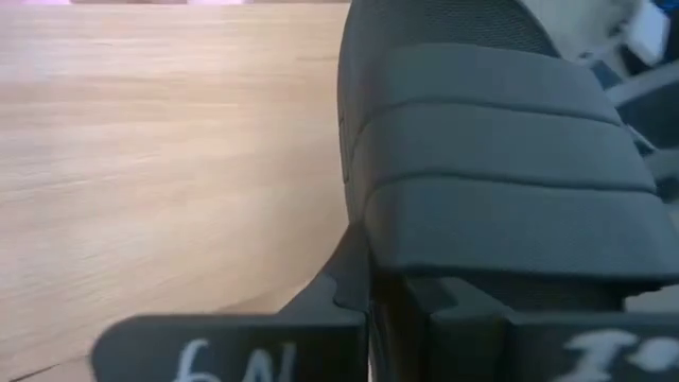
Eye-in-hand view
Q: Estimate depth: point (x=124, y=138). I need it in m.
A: It's about 0.189 m away.
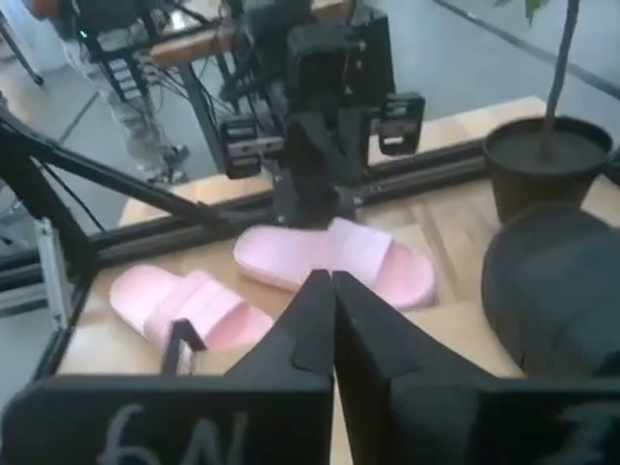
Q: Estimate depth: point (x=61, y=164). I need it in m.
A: It's about 0.509 m away.
